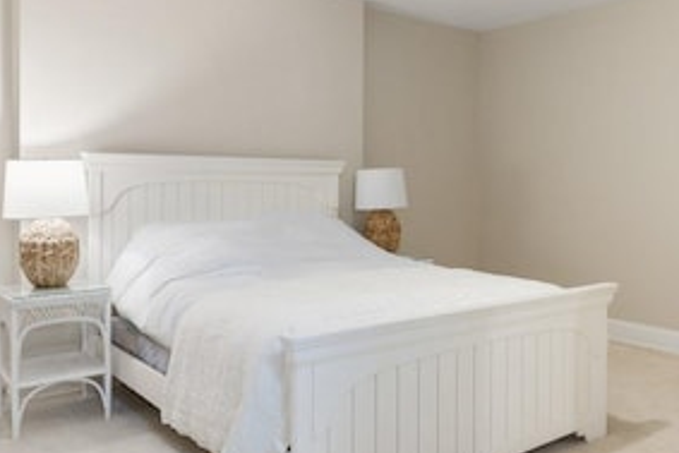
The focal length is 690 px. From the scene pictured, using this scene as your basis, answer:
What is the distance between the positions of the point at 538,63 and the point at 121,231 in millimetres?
3135

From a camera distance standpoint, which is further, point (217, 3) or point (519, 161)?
point (519, 161)

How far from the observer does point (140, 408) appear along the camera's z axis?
3380 millimetres

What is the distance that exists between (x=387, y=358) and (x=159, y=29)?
8.32 feet

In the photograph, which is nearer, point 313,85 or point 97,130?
point 97,130

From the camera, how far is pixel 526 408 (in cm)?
254

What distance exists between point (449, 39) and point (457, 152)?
2.91 ft

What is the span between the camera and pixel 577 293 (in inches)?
105

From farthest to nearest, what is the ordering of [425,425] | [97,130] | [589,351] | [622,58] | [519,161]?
[519,161] > [622,58] > [97,130] > [589,351] > [425,425]

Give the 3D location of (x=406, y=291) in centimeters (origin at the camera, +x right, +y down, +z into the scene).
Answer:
(28, 25, 273)

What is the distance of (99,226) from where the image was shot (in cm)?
364

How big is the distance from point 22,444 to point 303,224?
159 cm

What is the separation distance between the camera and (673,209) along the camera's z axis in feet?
13.6

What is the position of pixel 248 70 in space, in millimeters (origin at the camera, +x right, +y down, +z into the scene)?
(-528, -942, 4172)

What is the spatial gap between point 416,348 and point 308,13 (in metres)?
2.81

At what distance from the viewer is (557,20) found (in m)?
4.79

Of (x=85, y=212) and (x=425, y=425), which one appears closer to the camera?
(x=425, y=425)

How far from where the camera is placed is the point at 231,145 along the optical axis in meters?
4.16

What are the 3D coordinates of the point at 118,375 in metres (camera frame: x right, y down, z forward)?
(-0.99, 0.68, 3.34)

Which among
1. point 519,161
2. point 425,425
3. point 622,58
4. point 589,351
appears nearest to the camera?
point 425,425

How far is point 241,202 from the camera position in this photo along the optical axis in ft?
13.4

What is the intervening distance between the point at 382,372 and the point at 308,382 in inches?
10.5

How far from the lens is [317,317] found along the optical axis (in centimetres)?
226
